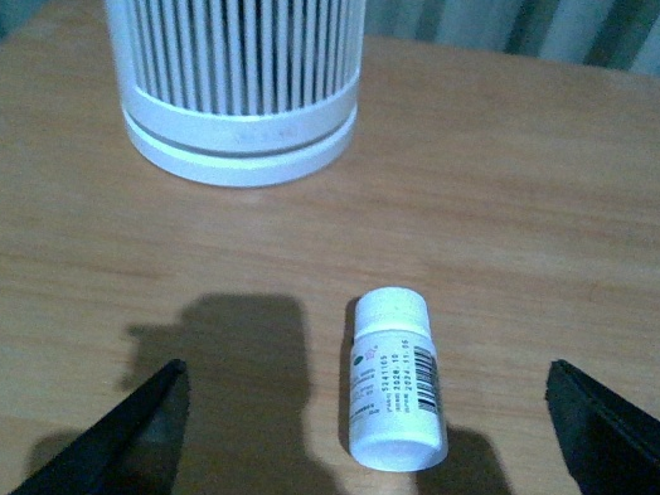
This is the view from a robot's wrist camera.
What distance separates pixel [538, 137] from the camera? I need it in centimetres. 30.2
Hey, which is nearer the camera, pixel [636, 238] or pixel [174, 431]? pixel [174, 431]
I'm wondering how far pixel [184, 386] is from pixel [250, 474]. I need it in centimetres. 6.8
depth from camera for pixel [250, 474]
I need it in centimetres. 15.2
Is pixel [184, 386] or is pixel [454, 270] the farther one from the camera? pixel [454, 270]
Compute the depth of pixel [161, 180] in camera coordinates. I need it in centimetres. 24.6
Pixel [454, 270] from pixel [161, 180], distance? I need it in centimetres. 14.6
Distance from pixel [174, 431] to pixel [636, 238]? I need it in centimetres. 24.1
